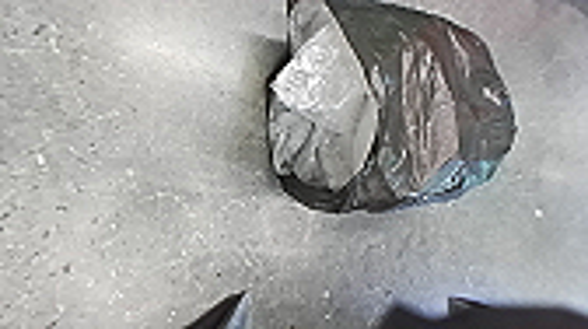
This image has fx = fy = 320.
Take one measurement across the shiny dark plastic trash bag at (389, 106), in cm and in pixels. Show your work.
Real span ≈ 33.4 cm
Opposite edges: (271, 106), (509, 106)
Span in pixels = 509 − 271 = 238 px
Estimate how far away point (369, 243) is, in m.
0.585
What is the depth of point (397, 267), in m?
0.610
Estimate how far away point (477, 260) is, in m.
0.713
